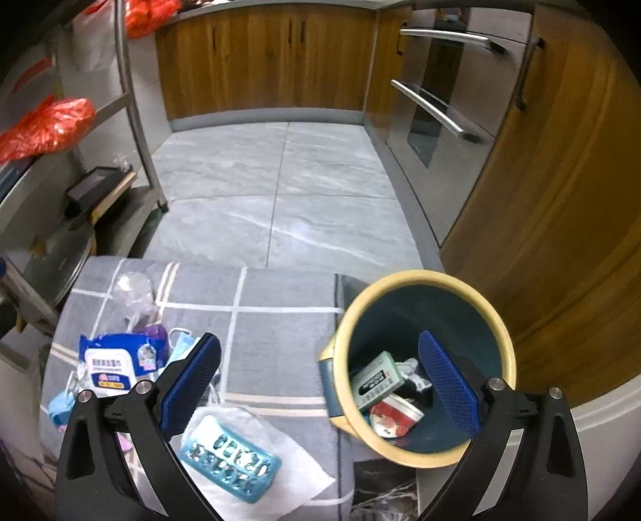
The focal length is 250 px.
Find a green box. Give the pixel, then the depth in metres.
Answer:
(376, 378), 0.389 metres

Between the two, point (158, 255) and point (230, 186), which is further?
point (230, 186)

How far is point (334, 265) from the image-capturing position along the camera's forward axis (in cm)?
65.8

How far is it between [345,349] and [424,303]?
165mm

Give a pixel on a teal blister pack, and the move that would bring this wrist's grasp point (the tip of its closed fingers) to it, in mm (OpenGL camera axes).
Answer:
(230, 459), offset (-96, -166, -55)

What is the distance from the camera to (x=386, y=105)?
0.864 m

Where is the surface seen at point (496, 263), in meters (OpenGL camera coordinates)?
(0.312, 0.003, -0.360)

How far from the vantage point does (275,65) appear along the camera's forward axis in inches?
38.23

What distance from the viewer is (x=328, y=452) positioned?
20.9 centimetres

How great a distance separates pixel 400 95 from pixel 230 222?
753 mm

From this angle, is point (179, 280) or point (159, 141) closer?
point (179, 280)

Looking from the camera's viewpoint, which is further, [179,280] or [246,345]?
[179,280]

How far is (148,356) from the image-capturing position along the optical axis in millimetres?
220

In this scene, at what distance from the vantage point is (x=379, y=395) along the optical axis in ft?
1.190

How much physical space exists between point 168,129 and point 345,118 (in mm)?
1114

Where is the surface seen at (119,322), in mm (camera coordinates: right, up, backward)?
(-308, -88, -273)

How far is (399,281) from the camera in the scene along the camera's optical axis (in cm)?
31.7

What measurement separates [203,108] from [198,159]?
463 millimetres

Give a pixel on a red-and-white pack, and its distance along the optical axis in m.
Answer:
(394, 414), 0.361 m

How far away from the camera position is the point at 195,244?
670 mm
